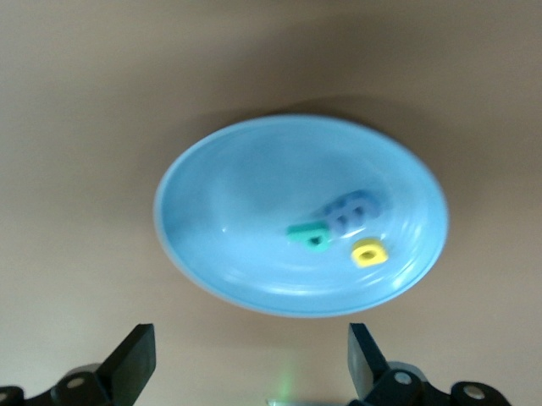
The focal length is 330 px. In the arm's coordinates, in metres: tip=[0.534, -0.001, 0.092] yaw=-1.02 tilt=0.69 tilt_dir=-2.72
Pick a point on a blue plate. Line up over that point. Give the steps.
Blue plate: pixel (266, 175)
Going straight down, the gripper lands at: (272, 199)
Error right in the picture ~ -0.004 m
Error up in the picture ~ 0.022 m
Picture right, in the arm's axes = (cos(yaw), sin(yaw)) = (cos(-1.02), sin(-1.02)) = (0.523, -0.852)
Picture up, in the arm's axes = (-sin(yaw), cos(yaw)) = (0.852, 0.523)
Move = error right * picture right + error up * picture up = -0.004 * (0.523, -0.852) + 0.022 * (0.852, 0.523) = (0.017, 0.015) m
New position = tip + move = (0.534, -0.001) + (0.017, 0.015) = (0.551, 0.014) m
Distance to move = sqrt(0.017**2 + 0.015**2) = 0.023 m
Lined up before the move (within 0.02 m)? 0.023 >= 0.02, so no
